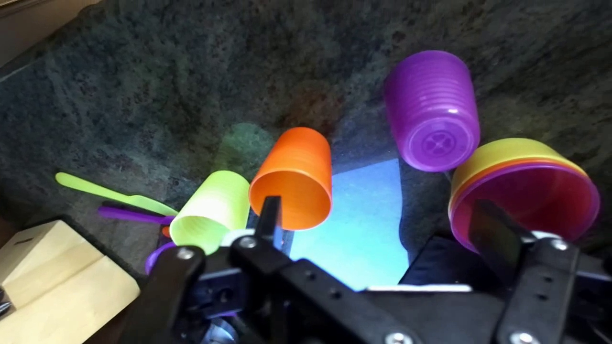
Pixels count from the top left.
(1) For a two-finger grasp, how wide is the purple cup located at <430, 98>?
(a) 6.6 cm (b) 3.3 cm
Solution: (a) 6.6 cm
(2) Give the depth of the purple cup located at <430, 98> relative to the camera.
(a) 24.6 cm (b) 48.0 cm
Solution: (a) 24.6 cm
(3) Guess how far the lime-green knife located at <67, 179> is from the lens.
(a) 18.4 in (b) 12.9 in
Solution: (a) 18.4 in
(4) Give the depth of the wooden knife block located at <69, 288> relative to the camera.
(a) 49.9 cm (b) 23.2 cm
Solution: (a) 49.9 cm
